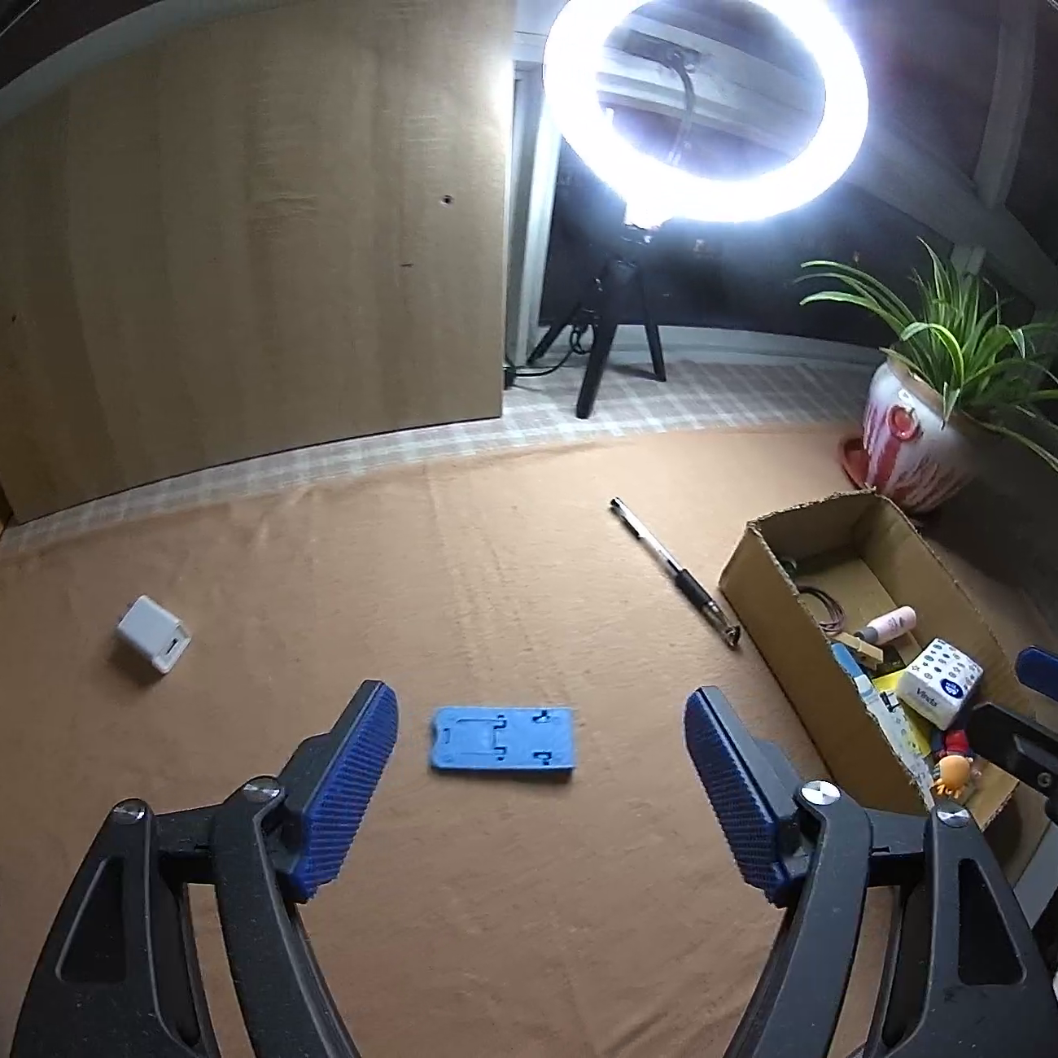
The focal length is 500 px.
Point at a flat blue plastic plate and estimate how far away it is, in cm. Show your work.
Location: (503, 741)
Edge pixels: (431, 740), (575, 741)
Apparent span = sqrt((575 - 431)**2 + (741 - 740)**2) = 144 px
Physical span ~ 8.4 cm
Distance from the camera = focal length * physical span / apparent span = 500 * 8.4 / 144 = 29.2 cm
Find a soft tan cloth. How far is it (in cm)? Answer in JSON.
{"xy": [456, 570], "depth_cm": 36.5}
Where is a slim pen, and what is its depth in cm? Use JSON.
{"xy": [676, 572], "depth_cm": 37.9}
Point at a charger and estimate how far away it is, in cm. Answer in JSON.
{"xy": [153, 644], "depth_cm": 26.7}
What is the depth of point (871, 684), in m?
0.290
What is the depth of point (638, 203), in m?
0.396
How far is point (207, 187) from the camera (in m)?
0.262
